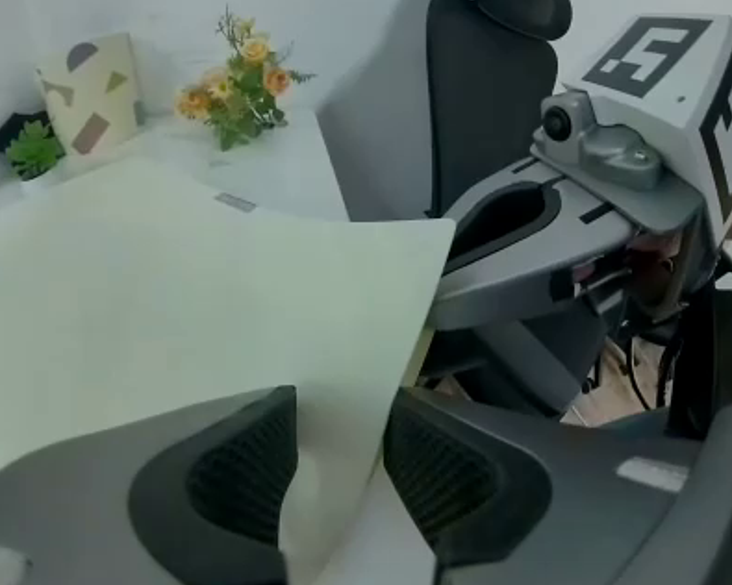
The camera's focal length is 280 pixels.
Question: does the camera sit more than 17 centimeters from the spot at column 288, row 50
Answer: yes

